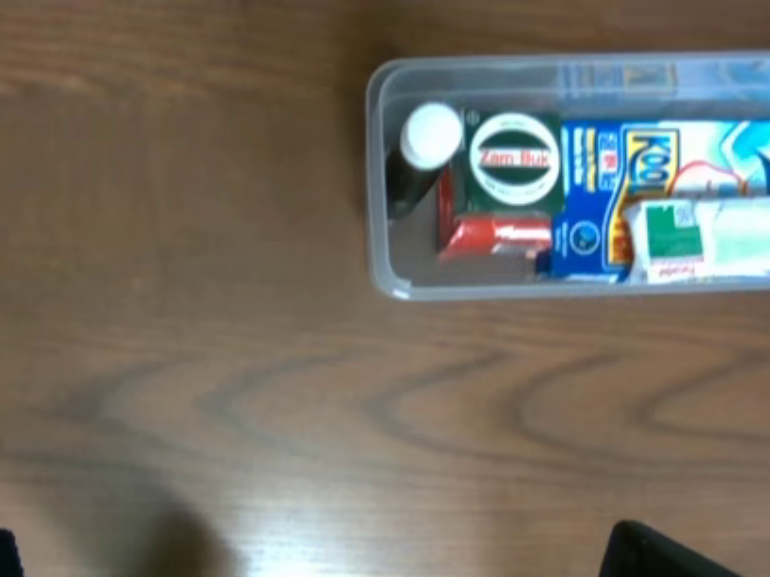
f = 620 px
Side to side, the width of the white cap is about 29 mm.
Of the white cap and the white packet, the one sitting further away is the white packet.
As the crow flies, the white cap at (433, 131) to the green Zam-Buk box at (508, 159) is 77 mm.
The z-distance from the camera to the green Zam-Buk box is 369 mm.
